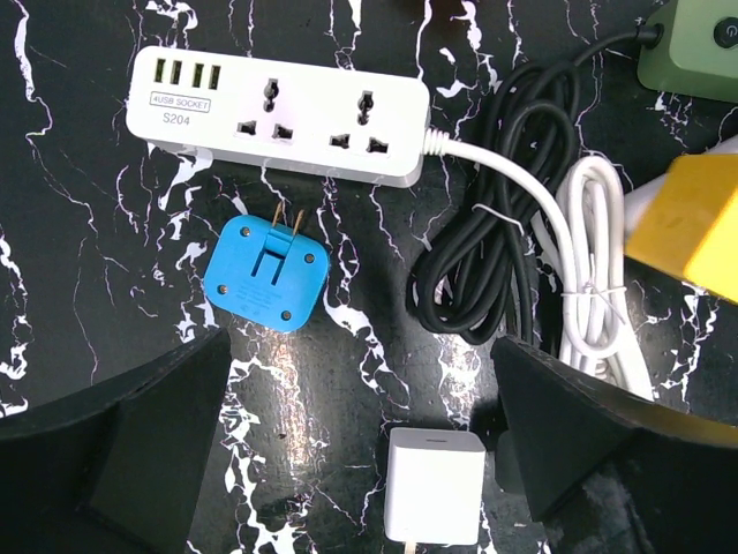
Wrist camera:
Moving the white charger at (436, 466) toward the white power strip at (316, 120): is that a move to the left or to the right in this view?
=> left
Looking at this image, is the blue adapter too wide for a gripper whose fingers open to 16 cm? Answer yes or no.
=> no
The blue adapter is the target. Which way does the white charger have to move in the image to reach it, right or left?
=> left
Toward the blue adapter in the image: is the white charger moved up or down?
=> up
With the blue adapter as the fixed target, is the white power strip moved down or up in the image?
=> down
